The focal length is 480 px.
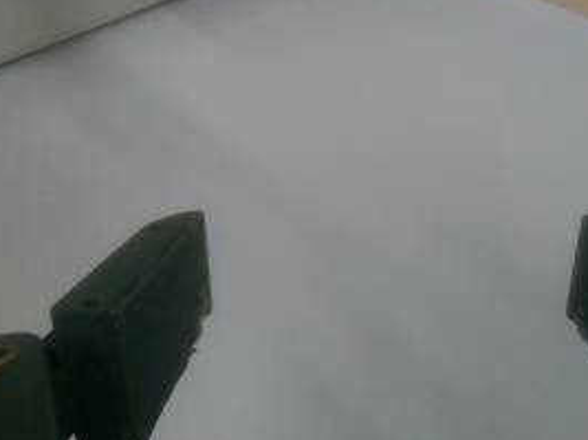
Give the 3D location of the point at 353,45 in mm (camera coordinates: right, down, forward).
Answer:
(40, -116, 312)

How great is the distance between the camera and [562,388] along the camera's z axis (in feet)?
0.561

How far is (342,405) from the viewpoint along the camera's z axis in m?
0.179

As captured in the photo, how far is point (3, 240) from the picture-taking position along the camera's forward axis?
241 mm

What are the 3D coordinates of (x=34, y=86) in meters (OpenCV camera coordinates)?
(-0.159, -0.083, 0.310)

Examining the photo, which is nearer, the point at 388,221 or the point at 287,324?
the point at 287,324

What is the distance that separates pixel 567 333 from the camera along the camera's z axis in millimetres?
182

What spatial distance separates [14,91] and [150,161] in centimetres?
11.5

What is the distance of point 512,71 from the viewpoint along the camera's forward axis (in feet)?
0.929

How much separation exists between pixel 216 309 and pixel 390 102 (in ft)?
0.508

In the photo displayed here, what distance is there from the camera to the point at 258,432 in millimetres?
177

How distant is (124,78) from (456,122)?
20.6cm

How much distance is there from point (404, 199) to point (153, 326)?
0.575 ft

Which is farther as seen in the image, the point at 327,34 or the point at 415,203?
the point at 327,34

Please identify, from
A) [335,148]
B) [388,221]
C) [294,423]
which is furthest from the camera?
[335,148]

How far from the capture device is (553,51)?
291 mm

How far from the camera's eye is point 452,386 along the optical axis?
178 mm

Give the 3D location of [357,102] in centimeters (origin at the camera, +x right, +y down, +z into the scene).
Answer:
(3.8, -7.0, 27.8)

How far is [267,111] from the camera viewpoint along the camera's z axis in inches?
11.03

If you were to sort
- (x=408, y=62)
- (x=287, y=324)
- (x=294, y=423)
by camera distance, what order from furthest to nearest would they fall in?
1. (x=408, y=62)
2. (x=287, y=324)
3. (x=294, y=423)

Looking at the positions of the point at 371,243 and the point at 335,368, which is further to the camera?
the point at 371,243

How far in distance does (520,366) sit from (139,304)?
159 millimetres

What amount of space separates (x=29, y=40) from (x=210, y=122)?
0.141 metres
